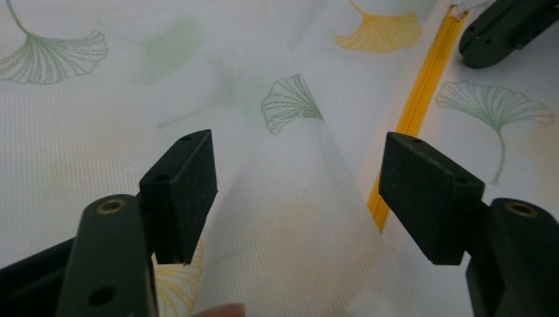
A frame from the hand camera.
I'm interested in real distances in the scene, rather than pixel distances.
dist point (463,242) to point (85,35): 21 centimeters.
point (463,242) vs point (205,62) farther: Point (205,62).
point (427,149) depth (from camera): 9 centimeters.
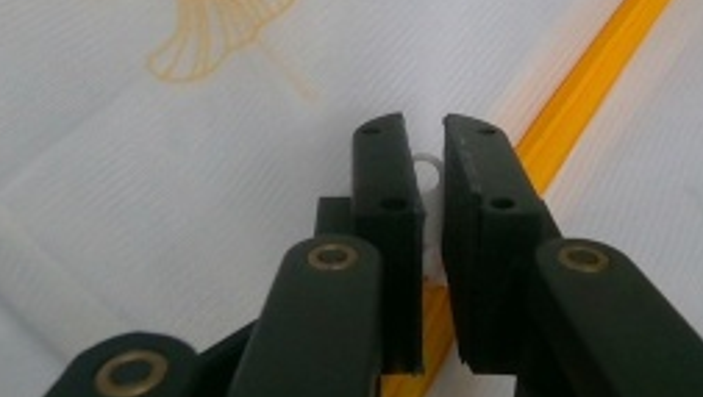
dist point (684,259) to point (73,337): 12 centimeters.
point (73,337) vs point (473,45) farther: Point (473,45).
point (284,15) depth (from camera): 13 centimeters.
